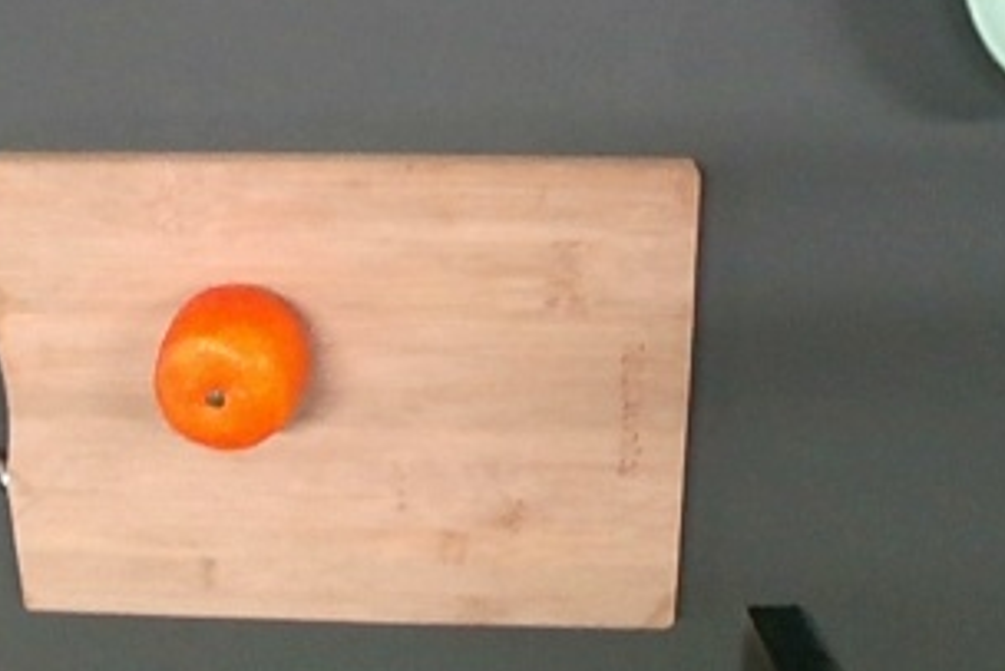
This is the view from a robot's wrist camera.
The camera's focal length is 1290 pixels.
<question>For the sentence 'the orange at (233, 358) is ___ than the wooden cutting board at (477, 467)', which word would give a wrong statement, smaller or bigger?</question>
<answer>Bigger</answer>
<question>Which would be less likely to stick out past the edges of a small coaster if placed on it, the orange at (233, 358) or the wooden cutting board at (477, 467)?</question>
<answer>The orange</answer>
